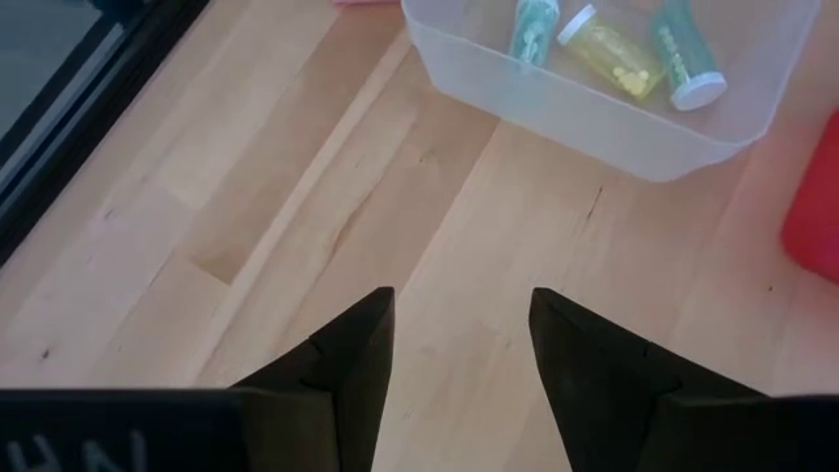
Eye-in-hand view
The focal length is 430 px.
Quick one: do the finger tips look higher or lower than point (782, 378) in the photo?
higher

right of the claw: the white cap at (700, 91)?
yes

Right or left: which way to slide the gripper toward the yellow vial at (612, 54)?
right

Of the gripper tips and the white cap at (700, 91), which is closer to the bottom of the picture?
the gripper tips

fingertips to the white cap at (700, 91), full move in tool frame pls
right by 149 mm, up by 53 mm, forward by 160 mm

